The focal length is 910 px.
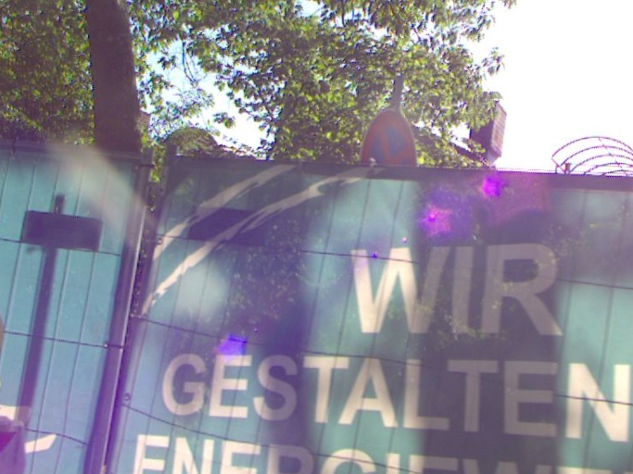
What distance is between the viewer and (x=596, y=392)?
7.07 feet

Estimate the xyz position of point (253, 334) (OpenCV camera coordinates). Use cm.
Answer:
(-18, 27, 263)

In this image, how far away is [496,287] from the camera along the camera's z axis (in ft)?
7.62

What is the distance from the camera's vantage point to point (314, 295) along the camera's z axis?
2.57 metres

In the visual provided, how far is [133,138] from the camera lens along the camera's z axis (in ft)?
27.1

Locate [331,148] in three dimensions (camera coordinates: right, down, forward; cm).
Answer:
(11, -66, 721)

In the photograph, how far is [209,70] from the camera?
7.20 metres

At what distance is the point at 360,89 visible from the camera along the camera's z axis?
6.61m

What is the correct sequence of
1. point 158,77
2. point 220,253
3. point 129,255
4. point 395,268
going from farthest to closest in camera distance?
point 158,77
point 129,255
point 220,253
point 395,268

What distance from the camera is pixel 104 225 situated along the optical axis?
300 cm

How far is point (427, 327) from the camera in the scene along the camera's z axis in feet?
7.87

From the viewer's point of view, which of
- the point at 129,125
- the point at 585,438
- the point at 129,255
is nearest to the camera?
the point at 585,438

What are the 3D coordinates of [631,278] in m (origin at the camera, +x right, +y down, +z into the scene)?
(0.74, 0.09, 2.17)

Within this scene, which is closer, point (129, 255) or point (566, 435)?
point (566, 435)

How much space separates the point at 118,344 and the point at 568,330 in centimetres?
142

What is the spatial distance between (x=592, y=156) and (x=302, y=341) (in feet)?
80.8

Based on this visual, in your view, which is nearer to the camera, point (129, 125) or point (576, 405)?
point (576, 405)

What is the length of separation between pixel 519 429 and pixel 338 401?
0.50 m

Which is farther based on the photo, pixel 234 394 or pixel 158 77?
pixel 158 77

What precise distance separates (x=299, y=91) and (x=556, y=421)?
216 inches

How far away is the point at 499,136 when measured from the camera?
2486 cm

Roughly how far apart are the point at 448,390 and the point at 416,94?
15.4ft

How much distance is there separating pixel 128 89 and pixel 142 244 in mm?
5630
